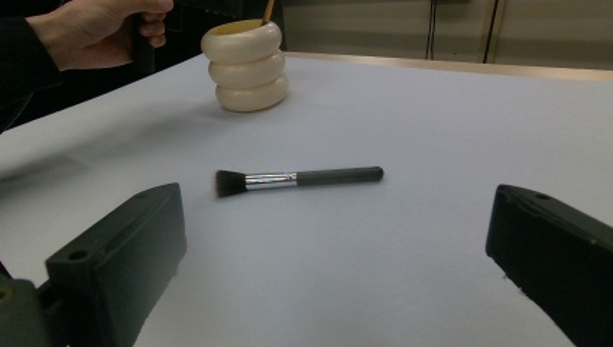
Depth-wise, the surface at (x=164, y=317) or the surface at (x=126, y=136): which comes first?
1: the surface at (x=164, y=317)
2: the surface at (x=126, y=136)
1
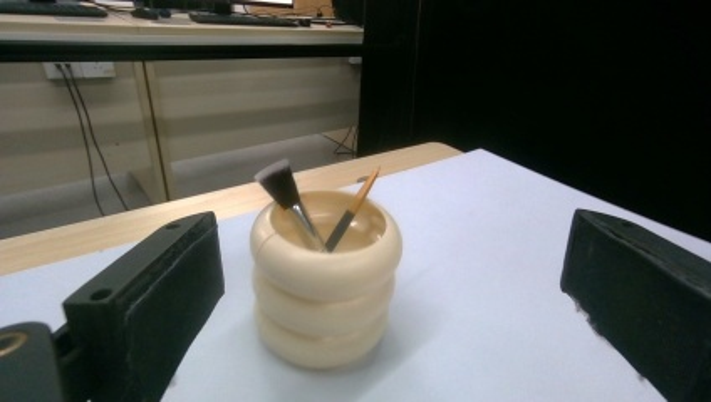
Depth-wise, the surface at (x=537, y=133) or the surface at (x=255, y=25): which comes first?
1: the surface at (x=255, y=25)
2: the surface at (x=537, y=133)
2
